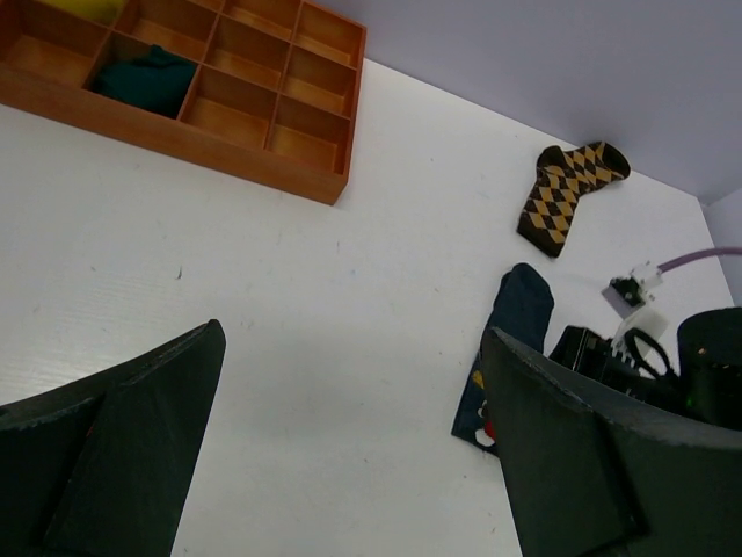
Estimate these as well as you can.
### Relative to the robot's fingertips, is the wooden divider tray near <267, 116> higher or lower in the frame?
Higher.

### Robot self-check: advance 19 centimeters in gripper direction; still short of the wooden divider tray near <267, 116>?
Yes.

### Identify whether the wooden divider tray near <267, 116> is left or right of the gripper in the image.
left

